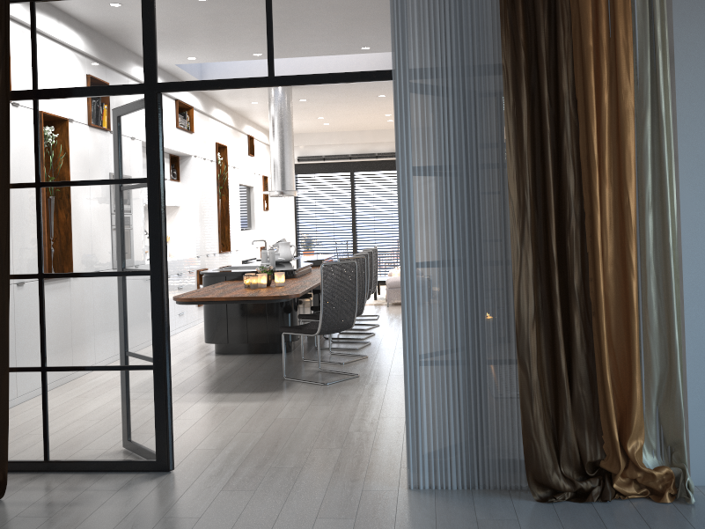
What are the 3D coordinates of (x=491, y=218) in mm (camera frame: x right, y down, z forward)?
(691, -228, 3879)

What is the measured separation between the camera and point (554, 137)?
12.4ft

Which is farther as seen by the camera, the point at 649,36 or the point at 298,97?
the point at 298,97

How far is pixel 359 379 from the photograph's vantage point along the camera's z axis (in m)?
6.75

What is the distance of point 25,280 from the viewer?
439cm

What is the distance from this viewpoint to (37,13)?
169 inches

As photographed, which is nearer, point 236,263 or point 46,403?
point 46,403

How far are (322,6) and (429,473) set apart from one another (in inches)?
98.6

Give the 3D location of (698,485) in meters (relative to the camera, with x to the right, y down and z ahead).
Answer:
(1.68, 1.07, 3.89)

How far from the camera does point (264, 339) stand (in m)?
8.12

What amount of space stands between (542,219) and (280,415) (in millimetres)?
2636

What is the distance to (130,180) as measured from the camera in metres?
4.29

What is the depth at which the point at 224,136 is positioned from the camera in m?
12.8

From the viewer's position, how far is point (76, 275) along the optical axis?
4354mm

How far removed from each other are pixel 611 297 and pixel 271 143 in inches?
304

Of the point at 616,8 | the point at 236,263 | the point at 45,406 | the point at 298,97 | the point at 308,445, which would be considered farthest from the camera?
the point at 236,263

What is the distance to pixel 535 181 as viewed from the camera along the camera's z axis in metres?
3.77

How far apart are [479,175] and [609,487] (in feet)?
5.21

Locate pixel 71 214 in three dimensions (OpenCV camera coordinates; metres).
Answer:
(-1.57, -0.28, 4.34)

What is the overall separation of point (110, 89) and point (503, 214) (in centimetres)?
226

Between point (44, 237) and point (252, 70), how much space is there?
59.0 inches

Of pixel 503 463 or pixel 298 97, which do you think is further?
pixel 298 97

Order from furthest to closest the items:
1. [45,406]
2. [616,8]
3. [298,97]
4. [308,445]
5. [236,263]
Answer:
[236,263] → [298,97] → [308,445] → [45,406] → [616,8]
